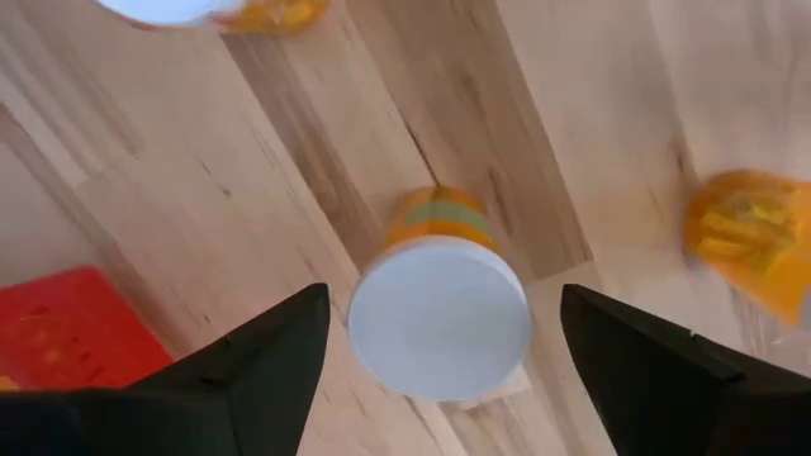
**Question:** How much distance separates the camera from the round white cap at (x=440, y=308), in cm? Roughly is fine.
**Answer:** roughly 10 cm

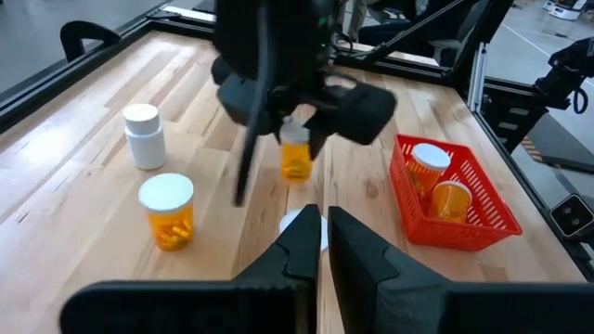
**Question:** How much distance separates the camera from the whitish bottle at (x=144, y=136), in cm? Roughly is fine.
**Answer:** roughly 33 cm

